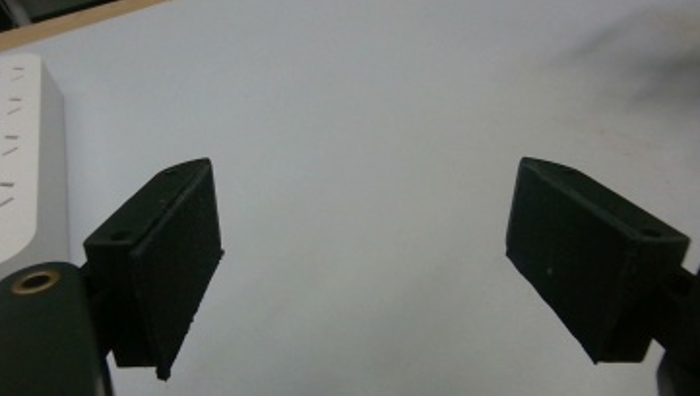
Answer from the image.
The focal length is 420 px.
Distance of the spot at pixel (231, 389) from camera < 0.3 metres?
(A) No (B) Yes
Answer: B
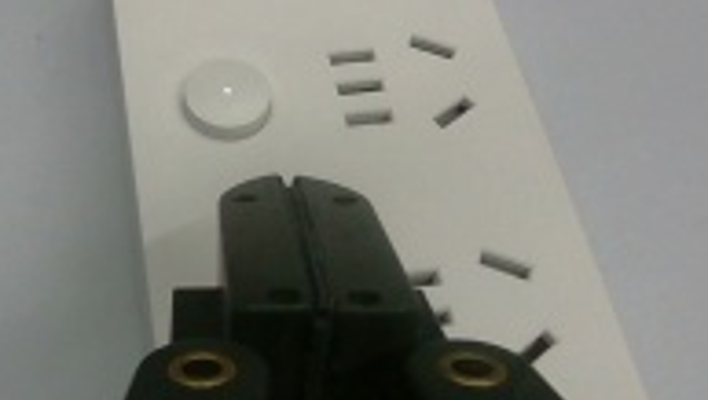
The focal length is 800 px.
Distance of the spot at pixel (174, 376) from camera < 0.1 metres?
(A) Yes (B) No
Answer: A
